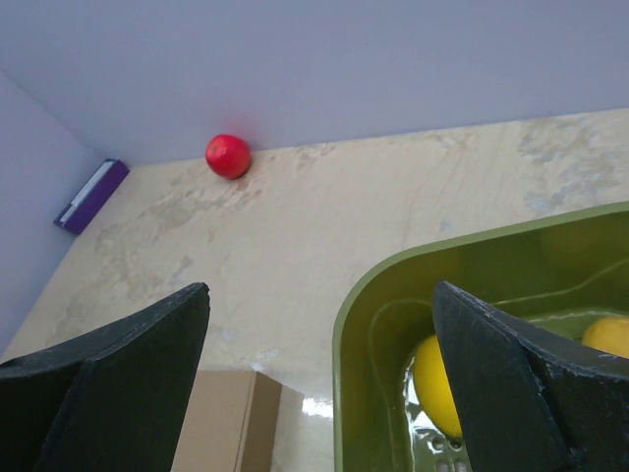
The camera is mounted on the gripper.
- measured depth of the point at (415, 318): 35.5 cm
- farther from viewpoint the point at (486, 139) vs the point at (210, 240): the point at (210, 240)
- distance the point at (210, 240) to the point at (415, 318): 40.8 cm
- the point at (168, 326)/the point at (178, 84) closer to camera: the point at (168, 326)
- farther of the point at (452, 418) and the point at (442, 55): the point at (442, 55)
